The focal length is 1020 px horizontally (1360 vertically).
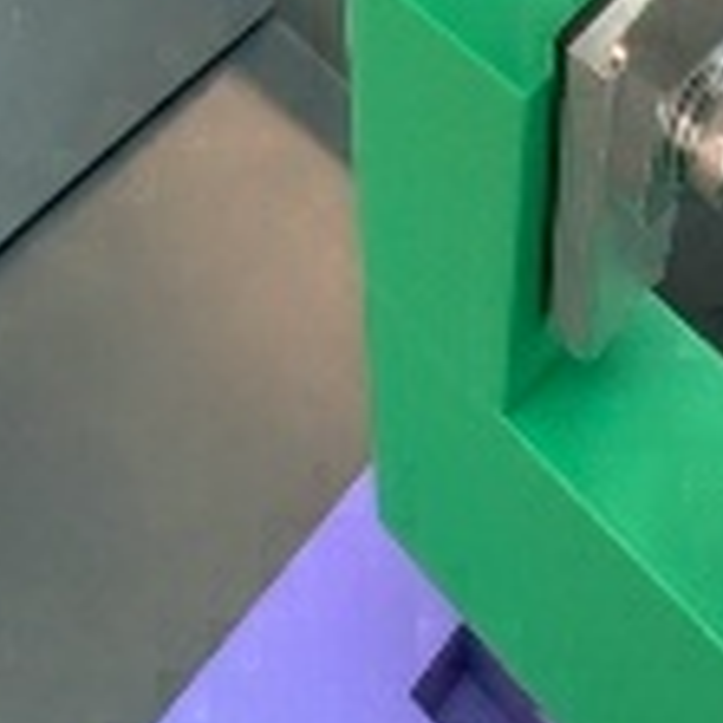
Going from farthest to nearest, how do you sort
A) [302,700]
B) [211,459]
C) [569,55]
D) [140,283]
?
[140,283], [211,459], [302,700], [569,55]

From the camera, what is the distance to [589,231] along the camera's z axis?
0.409 feet

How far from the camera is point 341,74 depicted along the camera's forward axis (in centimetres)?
59.3

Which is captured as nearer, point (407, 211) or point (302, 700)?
point (407, 211)

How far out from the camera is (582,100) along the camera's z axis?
0.377 feet

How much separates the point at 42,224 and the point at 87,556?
0.157 meters

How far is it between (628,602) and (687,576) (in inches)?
0.43

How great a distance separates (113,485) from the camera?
48.6 centimetres

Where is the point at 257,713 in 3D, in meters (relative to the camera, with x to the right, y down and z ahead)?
(-0.038, 0.098, 0.377)

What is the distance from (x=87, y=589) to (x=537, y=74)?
38.9 centimetres

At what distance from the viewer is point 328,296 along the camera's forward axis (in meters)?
0.528

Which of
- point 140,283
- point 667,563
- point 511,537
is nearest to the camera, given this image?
point 667,563

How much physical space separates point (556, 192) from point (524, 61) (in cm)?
1.7

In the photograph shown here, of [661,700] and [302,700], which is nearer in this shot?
[661,700]

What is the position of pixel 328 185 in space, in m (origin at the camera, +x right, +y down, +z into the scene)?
(-0.017, -0.072, 0.561)

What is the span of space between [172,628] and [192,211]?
0.598ft

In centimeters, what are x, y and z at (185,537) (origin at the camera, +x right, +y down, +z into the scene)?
(-7.9, 6.1, 47.2)

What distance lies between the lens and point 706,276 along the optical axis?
1.637 ft

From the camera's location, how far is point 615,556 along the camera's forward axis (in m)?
0.142

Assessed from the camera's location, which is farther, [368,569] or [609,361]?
[368,569]

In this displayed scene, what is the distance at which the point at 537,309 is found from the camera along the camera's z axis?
140mm

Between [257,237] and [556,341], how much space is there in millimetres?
411

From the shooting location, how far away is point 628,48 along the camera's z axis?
0.360ft
